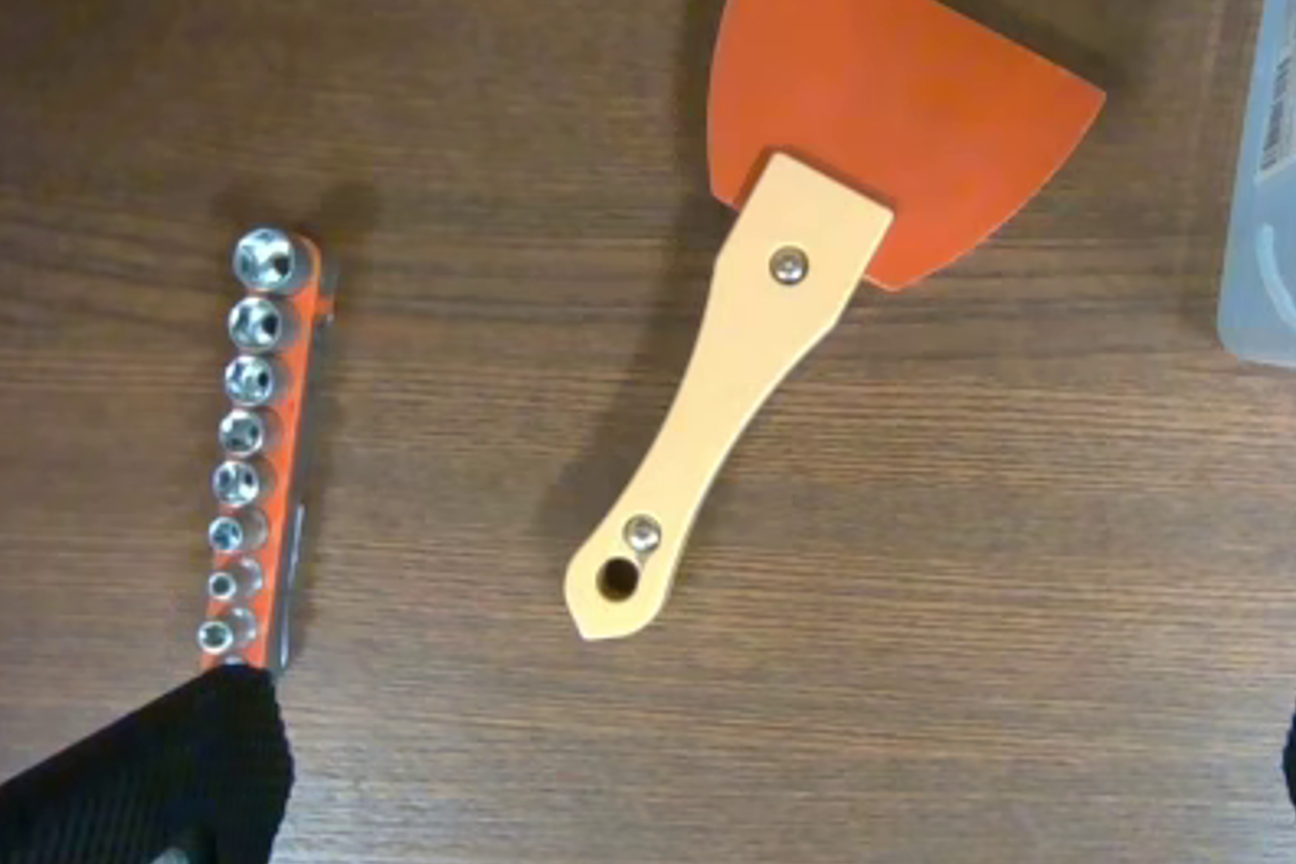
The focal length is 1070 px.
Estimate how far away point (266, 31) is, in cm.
28.8
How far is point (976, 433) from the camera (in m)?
0.276
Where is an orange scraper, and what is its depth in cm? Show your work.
Pixel: (898, 126)
Edge pixels: (603, 635), (936, 4)
Size in pixels = sqrt((936 - 603)^2 + (635 - 4)^2) = 713 px
True size ≈ 17.8 cm
Distance from the camera = focal length * true size / size in pixels = 1070 * 17.8 / 713 = 26.7 cm
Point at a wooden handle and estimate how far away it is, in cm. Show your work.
Pixel: (810, 227)
Edge pixels: (596, 639), (835, 180)
Size in pixels = sqrt((835 - 596)^2 + (639 - 180)^2) = 517 px
True size ≈ 12.7 cm
Distance from the camera = focal length * true size / size in pixels = 1070 * 12.7 / 517 = 26.3 cm
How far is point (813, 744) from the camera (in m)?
0.273
